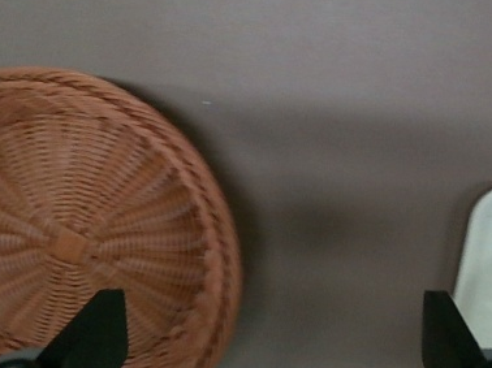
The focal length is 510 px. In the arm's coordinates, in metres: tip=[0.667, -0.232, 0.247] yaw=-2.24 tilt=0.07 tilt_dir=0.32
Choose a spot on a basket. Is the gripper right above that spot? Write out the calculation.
Basket: pixel (50, 190)
Going straight down, the gripper lands at: (317, 162)
Error right in the picture ≈ -0.219 m
Error up in the picture ≈ -0.021 m
Picture right, in the arm's axes = (cos(yaw), sin(yaw)) = (cos(-2.24), sin(-2.24)) = (-0.620, -0.784)
Picture up, in the arm's axes = (-sin(yaw), cos(yaw)) = (0.784, -0.620)
Move = error right × picture right + error up × picture up = -0.219 × (-0.620, -0.784) + (-0.021) × (0.784, -0.620) = (0.119, 0.185) m
New position = tip + move = (0.667, -0.232) + (0.119, 0.185) = (0.786, -0.047) m
Length of the move = √(0.119² + 0.185²) = 0.220 m
Lined up (within 0.02 m)? 0.220 ≥ 0.02, so no
